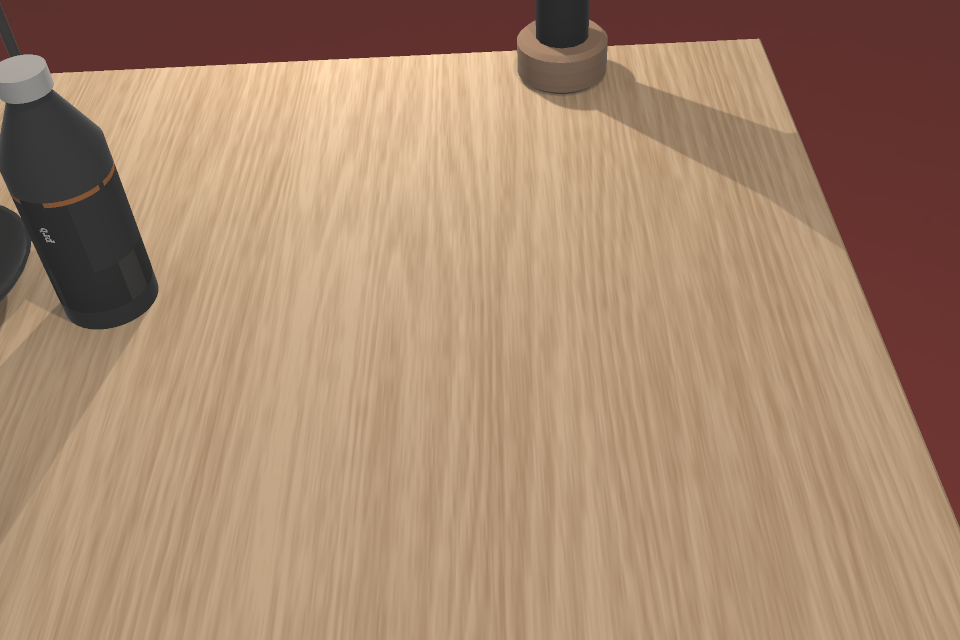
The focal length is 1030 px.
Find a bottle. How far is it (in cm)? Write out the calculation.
Location: (71, 200)
Endpoints: (16, 56), (116, 326)
Size in the image = sqrt((116 - 16)^2 + (326 - 56)^2) = 288 px
Physical size: about 17.8 cm
Distance = focal length * physical size / size in the image = 1030 * 17.8 / 288 = 63.7 cm
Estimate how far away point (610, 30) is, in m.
2.476
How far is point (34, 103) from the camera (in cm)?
56.8
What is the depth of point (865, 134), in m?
2.122
